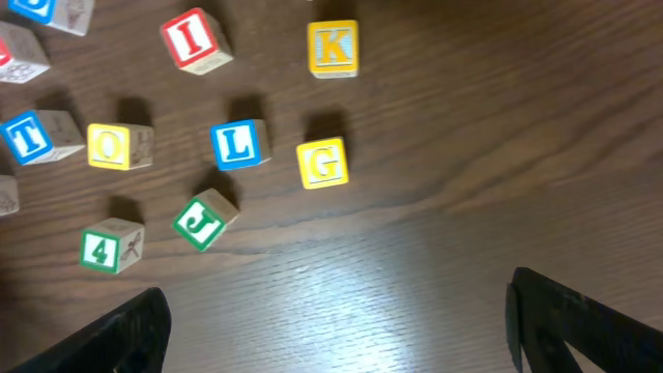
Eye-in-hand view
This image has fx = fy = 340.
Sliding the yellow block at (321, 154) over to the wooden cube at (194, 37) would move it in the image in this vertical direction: up.
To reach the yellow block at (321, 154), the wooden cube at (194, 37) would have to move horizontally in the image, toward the right.
